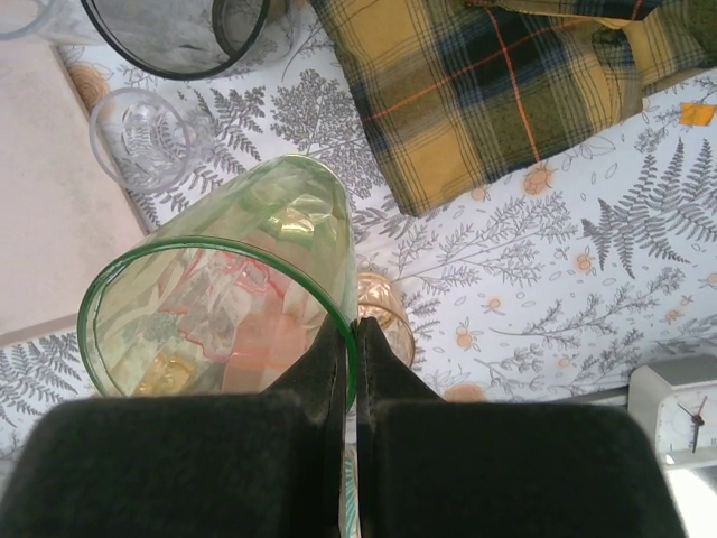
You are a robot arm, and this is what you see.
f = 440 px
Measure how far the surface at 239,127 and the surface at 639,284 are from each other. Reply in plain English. Straight-line distance, the surface at 239,127 to the surface at 639,284: 348 millimeters.
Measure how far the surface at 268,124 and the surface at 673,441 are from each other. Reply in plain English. Straight-line distance, the surface at 268,124 to the surface at 673,441: 432 millimeters.
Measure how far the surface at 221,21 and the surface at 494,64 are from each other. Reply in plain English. Straight-line distance, the surface at 221,21 to the surface at 494,64: 190 millimeters.
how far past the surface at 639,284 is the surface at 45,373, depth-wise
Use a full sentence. Along the viewing axis, the surface at 45,373 lies beyond the surface at 639,284 by 62 millimeters.
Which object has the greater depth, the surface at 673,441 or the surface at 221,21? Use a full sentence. From the camera's viewpoint, the farther of the surface at 673,441 and the surface at 221,21 is the surface at 673,441.
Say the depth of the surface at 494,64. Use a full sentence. The estimated depth of the surface at 494,64 from the camera is 279 millimeters.
